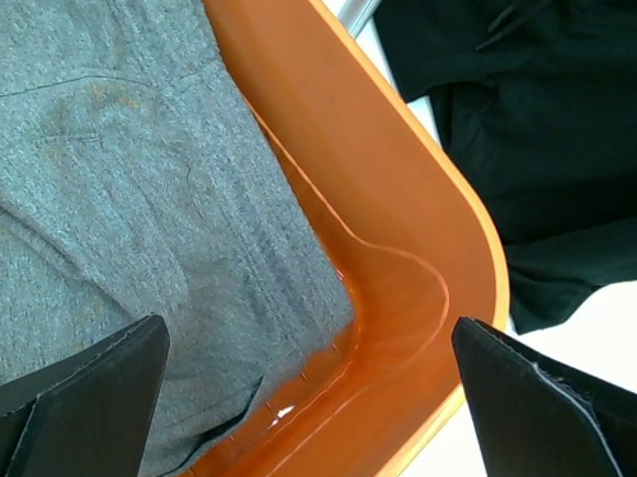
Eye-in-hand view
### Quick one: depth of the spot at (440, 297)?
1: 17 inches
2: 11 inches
2: 11 inches

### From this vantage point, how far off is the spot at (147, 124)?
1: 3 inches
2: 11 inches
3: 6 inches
2: 11 inches

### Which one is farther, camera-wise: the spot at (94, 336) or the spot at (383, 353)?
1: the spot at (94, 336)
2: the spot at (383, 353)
2: the spot at (383, 353)

